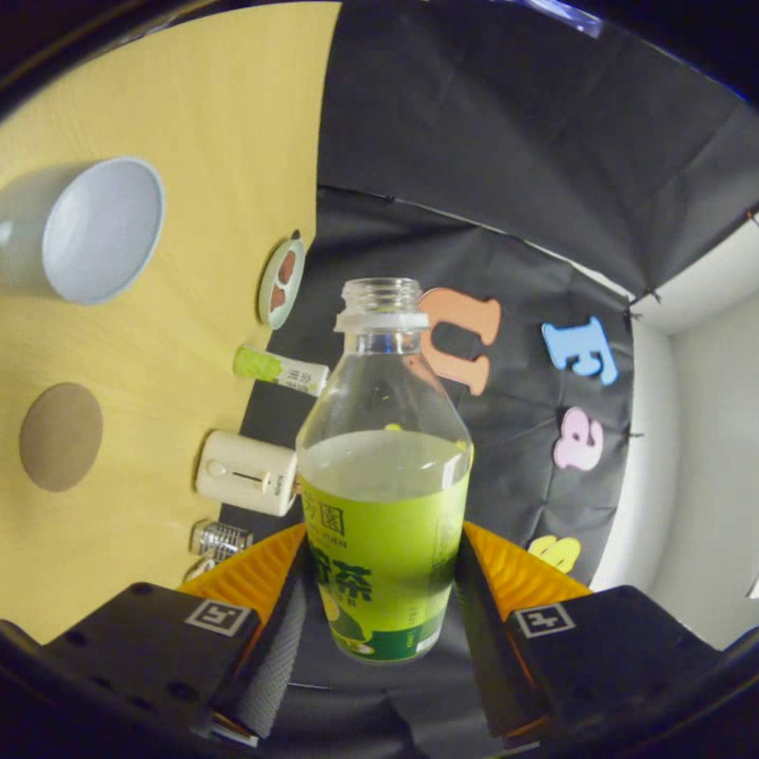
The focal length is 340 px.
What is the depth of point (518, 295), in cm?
103.7
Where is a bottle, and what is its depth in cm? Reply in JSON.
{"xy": [383, 441], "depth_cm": 10.1}
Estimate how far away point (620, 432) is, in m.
1.09
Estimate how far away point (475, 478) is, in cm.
90.1
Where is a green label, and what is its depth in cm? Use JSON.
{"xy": [383, 544], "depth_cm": 9.6}
